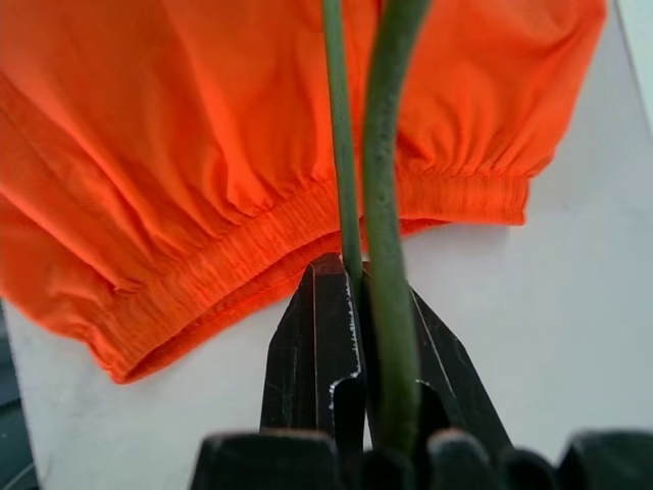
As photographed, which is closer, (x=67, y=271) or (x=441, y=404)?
(x=441, y=404)

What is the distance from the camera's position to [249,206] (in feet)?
0.56

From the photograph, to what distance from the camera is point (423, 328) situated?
0.225ft

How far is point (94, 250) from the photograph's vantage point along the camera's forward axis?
0.16 m

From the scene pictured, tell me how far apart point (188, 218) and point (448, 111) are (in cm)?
12.8

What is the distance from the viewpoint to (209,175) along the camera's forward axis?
0.17 m

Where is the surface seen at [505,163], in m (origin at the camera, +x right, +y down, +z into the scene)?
(0.089, -0.039, 0.194)

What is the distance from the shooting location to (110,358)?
0.16m

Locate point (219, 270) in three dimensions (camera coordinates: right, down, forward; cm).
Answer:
(-4.2, 1.1, 16.7)

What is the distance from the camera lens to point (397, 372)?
6.3cm

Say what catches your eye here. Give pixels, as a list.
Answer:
- shorts [184,133]
- wire [393,121]

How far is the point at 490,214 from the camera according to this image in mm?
195

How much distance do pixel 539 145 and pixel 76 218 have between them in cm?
21.0

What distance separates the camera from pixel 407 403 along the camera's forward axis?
6.2cm

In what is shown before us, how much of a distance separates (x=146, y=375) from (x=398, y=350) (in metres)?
0.14

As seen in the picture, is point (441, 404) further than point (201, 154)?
No

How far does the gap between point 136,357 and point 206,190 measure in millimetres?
74
